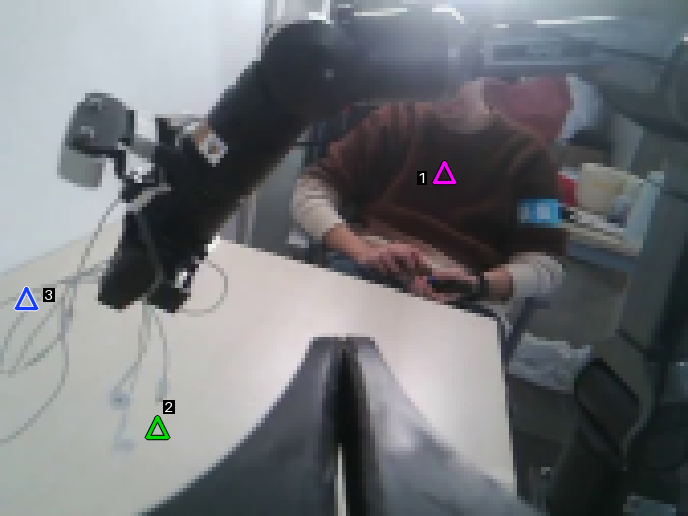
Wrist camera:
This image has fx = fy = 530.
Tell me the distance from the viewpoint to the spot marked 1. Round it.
49 in
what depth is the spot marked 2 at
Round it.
21 in
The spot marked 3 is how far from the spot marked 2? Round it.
12 in
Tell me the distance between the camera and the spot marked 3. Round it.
28 in
